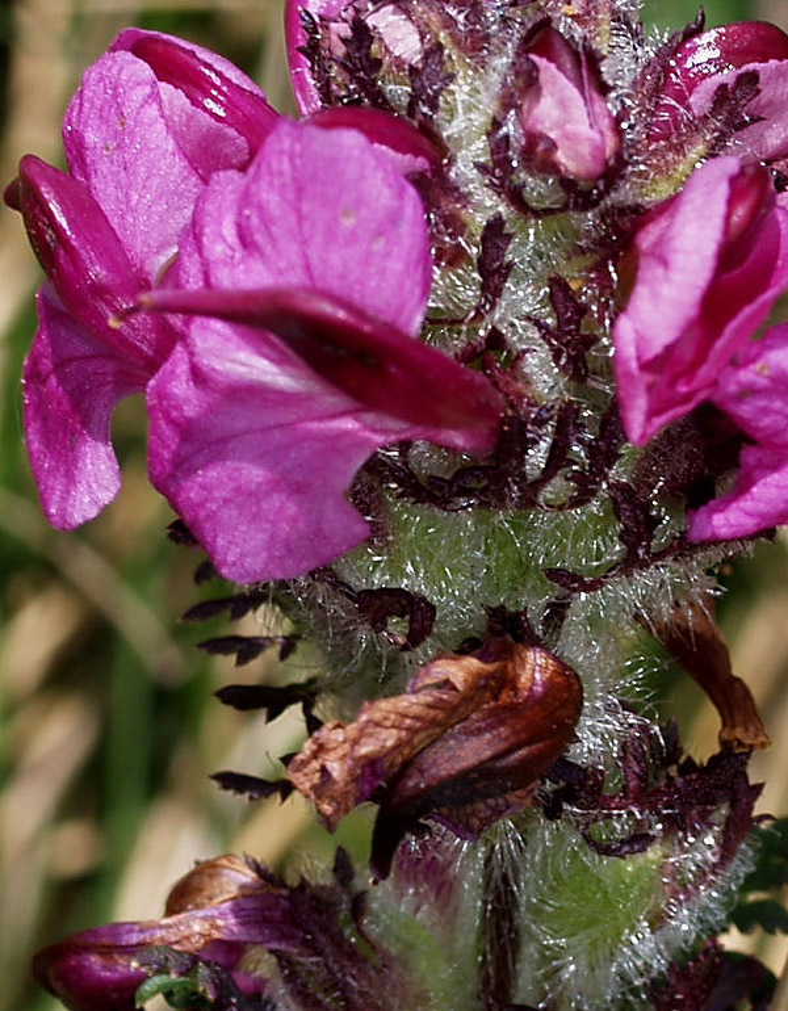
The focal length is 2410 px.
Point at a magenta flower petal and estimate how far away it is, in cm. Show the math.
Position in the image: (302, 353)
Edge pixels: (259, 578), (338, 129)
Span in the image = √((338 - 259)² + (578 - 129)²) = 456 px
Actual span ≈ 1.2 cm
Depth = focal length · actual span / span in the image = 2410 · 1.2 / 456 = 6.3 cm
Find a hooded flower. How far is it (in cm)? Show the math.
Position in the image: (117, 243)
Edge pixels: (46, 515), (176, 42)
Span in the image = √((176 - 46)² + (515 - 42)²) = 491 px
Actual span ≈ 1.5 cm
Depth = focal length · actual span / span in the image = 2410 · 1.5 / 491 = 7.4 cm
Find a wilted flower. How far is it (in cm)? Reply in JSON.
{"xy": [445, 745], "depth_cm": 7.0}
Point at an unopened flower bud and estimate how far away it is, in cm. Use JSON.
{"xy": [566, 112], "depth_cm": 7.0}
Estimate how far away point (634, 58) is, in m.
0.075
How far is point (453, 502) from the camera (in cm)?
7.1
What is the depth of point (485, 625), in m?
0.075
